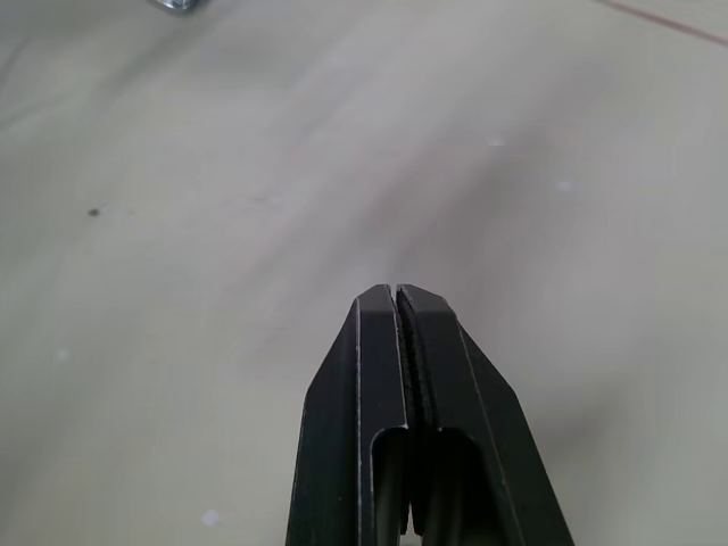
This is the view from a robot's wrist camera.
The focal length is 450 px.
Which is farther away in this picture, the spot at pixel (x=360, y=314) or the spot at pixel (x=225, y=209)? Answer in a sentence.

I'd go with the spot at pixel (x=225, y=209).

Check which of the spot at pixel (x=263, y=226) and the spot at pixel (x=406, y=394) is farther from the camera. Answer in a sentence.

It's the spot at pixel (x=263, y=226).

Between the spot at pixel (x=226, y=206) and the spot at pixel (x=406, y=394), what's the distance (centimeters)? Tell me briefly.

roughly 15.8 cm

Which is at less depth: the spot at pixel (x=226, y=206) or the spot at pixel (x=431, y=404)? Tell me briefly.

Going with the spot at pixel (x=431, y=404).

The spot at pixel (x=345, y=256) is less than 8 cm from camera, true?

no

